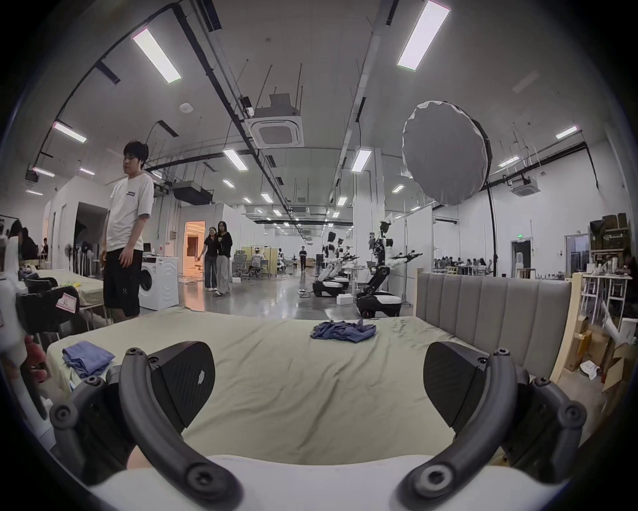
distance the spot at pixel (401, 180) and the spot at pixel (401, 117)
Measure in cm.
358.0 cm.
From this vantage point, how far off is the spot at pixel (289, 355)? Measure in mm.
749 mm.
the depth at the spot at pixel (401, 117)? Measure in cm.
448.5 cm.
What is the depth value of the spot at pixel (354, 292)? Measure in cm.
421.9 cm.
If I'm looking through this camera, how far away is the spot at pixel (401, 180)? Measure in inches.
304.7 in.
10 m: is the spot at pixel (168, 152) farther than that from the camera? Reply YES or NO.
NO.
